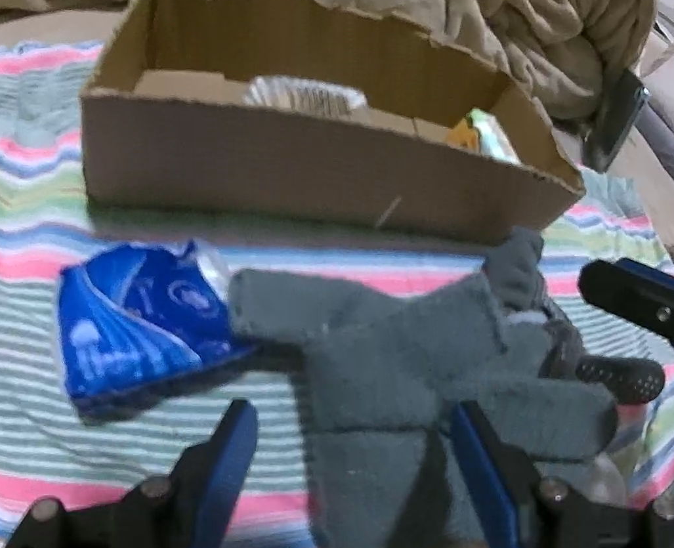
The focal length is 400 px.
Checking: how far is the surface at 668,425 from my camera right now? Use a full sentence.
From the lens, the surface at 668,425 is about 21.8 centimeters away.
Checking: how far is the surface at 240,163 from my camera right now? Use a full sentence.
From the lens, the surface at 240,163 is about 15.3 centimeters away.
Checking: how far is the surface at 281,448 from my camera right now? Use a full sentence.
From the lens, the surface at 281,448 is about 13.9 centimeters away.
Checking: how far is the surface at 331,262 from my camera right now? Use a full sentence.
From the lens, the surface at 331,262 is about 18.7 centimeters away.
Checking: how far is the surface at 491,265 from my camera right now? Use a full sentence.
From the lens, the surface at 491,265 is about 19.9 centimeters away.
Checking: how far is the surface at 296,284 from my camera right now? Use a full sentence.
From the lens, the surface at 296,284 is about 13.7 centimeters away.
